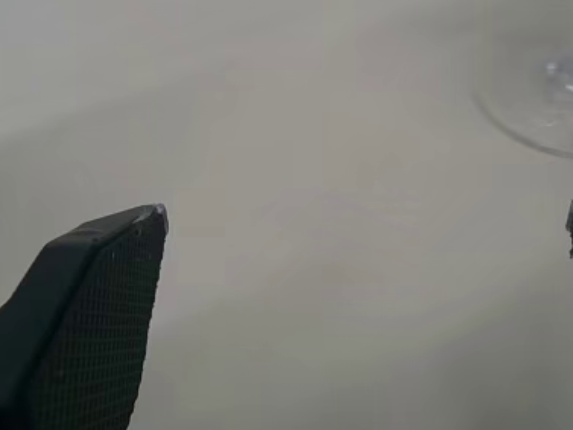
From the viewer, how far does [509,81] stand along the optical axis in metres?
0.231

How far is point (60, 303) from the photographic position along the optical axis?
0.068 meters

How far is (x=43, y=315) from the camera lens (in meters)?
0.067

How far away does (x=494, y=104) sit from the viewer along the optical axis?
22.3 centimetres

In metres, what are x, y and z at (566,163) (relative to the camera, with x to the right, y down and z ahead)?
(0.097, -0.018, 0.202)

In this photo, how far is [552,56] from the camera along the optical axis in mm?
239

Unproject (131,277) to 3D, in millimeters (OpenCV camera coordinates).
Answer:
(-22, 9, 87)

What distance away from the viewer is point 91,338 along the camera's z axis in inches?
2.87

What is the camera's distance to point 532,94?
22.5 centimetres

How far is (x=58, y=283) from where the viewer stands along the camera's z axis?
0.233 ft

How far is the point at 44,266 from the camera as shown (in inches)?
2.92

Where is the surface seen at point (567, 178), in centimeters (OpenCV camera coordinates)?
(9.5, -1.2, 19.8)
